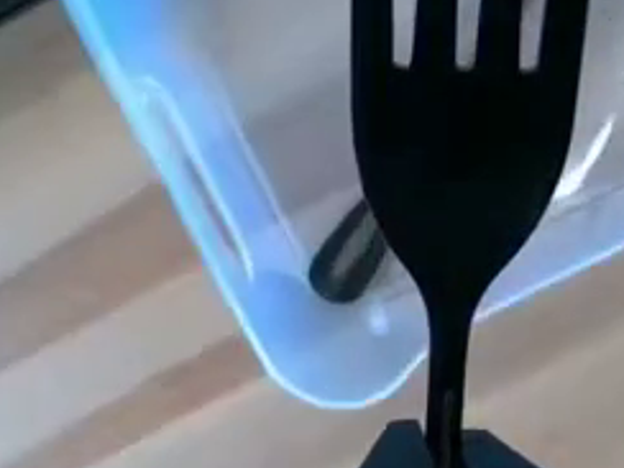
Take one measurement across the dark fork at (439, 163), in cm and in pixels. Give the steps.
Actual size ≈ 2.6 cm
Endpoints: (359, 162), (564, 165)
Apparent size = √((564 − 359)² + (165 − 162)²) = 205 px
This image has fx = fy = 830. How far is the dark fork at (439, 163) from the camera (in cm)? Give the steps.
Depth = focal length × actual size / apparent size = 830 × 2.6 / 205 = 10.5 cm
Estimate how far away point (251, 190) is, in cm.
27.6
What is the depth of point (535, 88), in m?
0.103
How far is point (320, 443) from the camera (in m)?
0.294
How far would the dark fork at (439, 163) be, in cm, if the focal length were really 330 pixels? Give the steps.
Depth = focal length × actual size / apparent size = 330 × 2.6 / 205 = 4.2 cm
